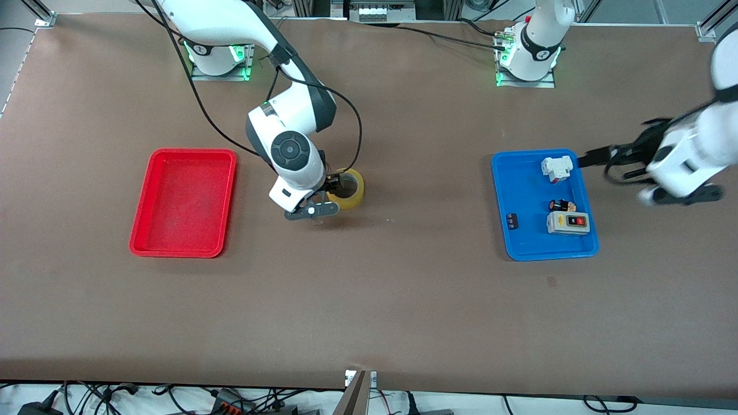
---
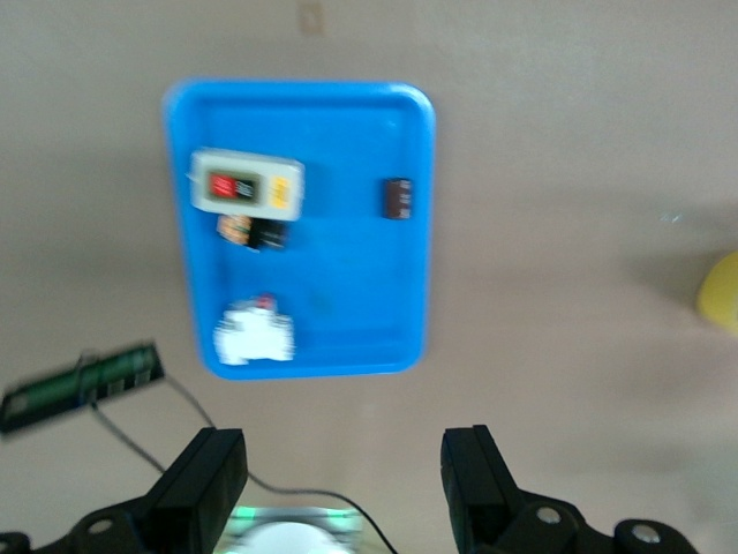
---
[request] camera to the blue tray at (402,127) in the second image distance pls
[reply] 47.5 cm.
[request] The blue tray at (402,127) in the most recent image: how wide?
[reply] 26.6 cm.
